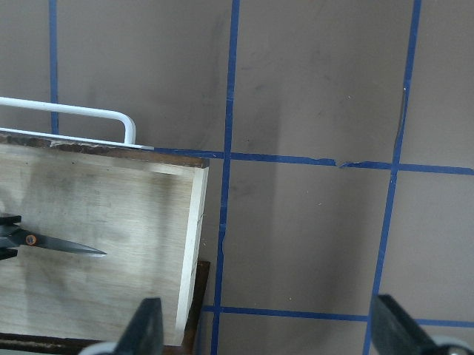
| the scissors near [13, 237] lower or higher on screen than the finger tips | higher |
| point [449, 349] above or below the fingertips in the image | below |
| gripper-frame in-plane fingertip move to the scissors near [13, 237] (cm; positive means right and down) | (-25.2, 2.4) |
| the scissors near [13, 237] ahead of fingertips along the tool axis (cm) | 20.3 |
